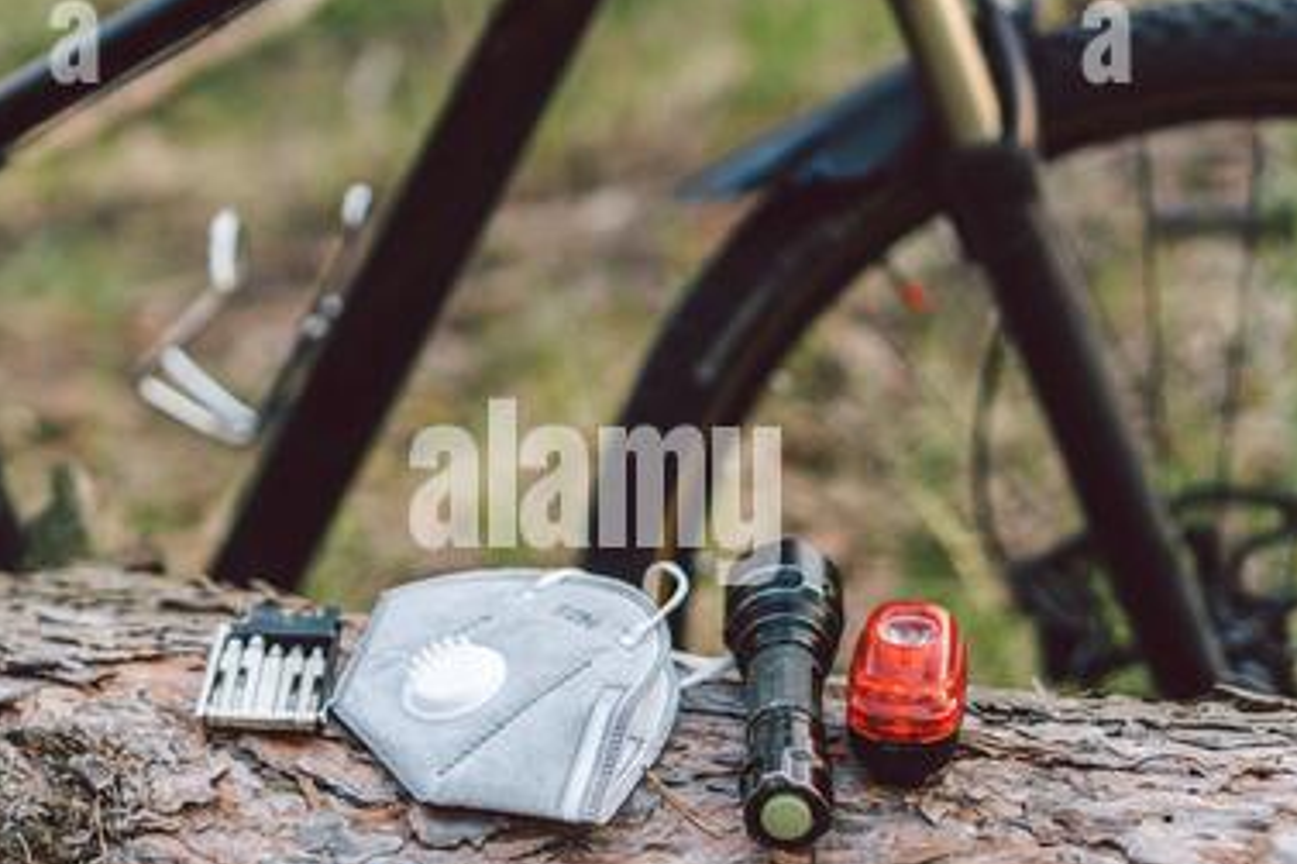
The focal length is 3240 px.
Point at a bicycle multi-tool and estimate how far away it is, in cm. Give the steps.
Position in the image: (270, 672)
Opposite edges: (204, 721), (338, 624)
Span in pixels = sqrt((338 - 204)**2 + (721 - 624)**2) = 165 px
True span ~ 7.2 cm
Distance from the camera = focal length * true span / span in pixels = 3240 * 7.2 / 165 = 141.4 cm
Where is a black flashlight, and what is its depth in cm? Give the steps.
Position in the image: (786, 686)
Opposite edges: (782, 542), (786, 845)
Span in pixels = sqrt((786 - 782)**2 + (845 - 542)**2) = 303 px
True span ~ 12.6 cm
Distance from the camera = focal length * true span / span in pixels = 3240 * 12.6 / 303 = 134.7 cm
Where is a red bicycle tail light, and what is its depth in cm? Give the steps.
Position in the image: (906, 690)
Opposite edges: (896, 783), (916, 604)
Span in pixels = sqrt((916 - 896)**2 + (783 - 604)**2) = 180 px
True span ~ 7.3 cm
Distance from the camera = focal length * true span / span in pixels = 3240 * 7.3 / 180 = 131.4 cm
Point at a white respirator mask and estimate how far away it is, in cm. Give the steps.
Position in the image: (514, 690)
Opposite edges: (331, 697), (679, 686)
Span in pixels = sqrt((679 - 331)**2 + (697 - 686)**2) = 348 px
True span ~ 14.6 cm
Distance from the camera = focal length * true span / span in pixels = 3240 * 14.6 / 348 = 135.9 cm
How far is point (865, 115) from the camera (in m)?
1.587
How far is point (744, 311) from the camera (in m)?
1.623
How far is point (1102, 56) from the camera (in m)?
1.544
